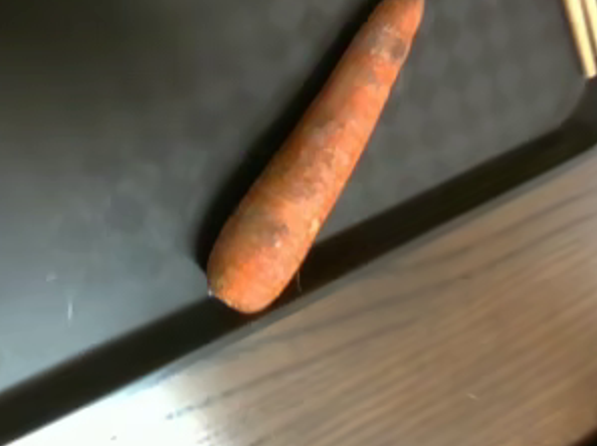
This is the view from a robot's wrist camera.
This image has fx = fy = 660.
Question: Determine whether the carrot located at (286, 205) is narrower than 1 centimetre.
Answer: Nope

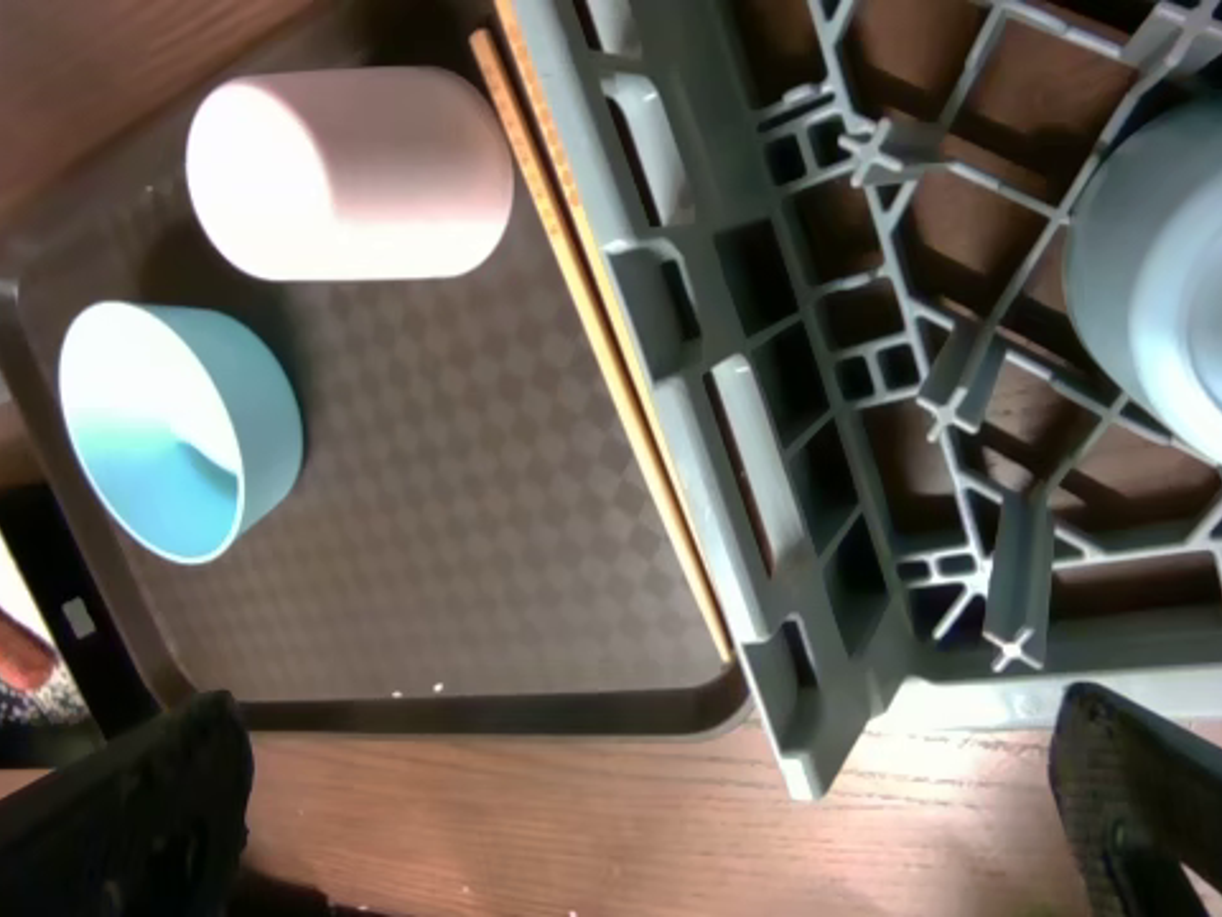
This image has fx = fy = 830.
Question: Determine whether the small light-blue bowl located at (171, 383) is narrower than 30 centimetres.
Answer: Yep

